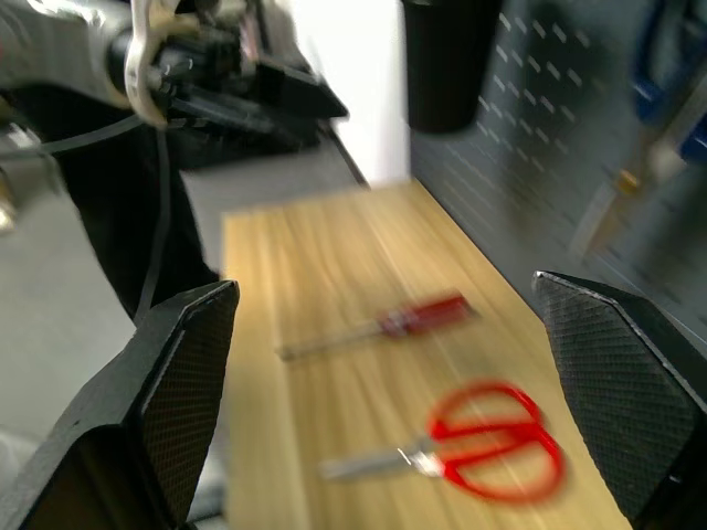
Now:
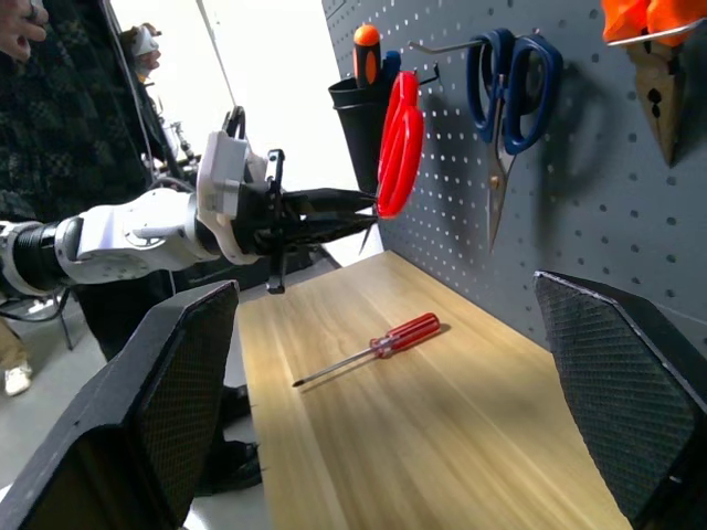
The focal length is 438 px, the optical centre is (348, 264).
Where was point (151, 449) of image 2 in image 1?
on the gripper
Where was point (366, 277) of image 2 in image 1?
[383, 211]
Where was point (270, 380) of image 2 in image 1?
[251, 327]
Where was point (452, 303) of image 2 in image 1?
[485, 278]
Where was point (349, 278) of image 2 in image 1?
[363, 207]
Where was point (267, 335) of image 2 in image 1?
[256, 262]
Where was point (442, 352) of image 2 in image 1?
[463, 348]
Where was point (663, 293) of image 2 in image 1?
out of view
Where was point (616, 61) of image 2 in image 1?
out of view
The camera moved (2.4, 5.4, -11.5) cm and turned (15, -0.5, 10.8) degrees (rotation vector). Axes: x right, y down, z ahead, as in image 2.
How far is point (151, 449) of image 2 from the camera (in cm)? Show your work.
Same point in image 1: it moves with the camera, so can't triangulate
Depth: about 6.0 cm
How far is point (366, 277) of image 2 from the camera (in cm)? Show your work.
Same point in image 1: (383, 211)
Lens distortion: small
Corrected for the turn = (383, 211) rotated by (-15, 0.5, -10.8) degrees = (387, 320)
Disparity in y = 320 - 277 = 43 px
Pixels from centre = 320 - 264 = 56 px
Depth = (focal length * move down - pixels from centre * move ahead) / disparity = (438 * 5.4 - 56 * (-11.5)) / 43 = (2365.2 - (-644)) / 43 = 3009.2 / 43 = 70.0 cm
